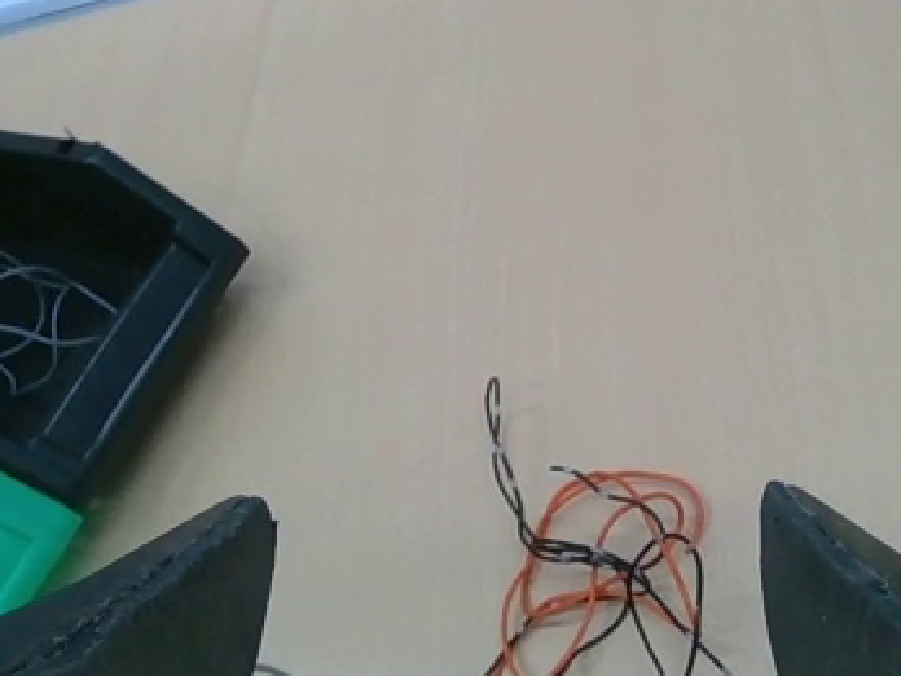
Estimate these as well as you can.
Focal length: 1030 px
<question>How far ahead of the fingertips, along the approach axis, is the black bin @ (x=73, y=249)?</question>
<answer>27 cm</answer>
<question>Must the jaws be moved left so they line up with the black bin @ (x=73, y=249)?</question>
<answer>Yes</answer>
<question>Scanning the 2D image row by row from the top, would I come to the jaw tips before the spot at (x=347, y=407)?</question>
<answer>No</answer>
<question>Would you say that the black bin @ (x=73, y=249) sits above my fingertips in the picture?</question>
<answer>Yes</answer>
